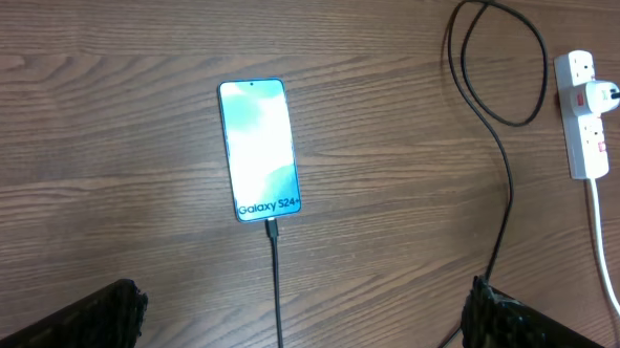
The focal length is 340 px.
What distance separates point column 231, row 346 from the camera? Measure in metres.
0.371 metres

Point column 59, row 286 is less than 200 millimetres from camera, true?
no

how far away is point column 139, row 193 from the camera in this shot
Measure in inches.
13.7 inches

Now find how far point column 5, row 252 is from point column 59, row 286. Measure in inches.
2.2 inches

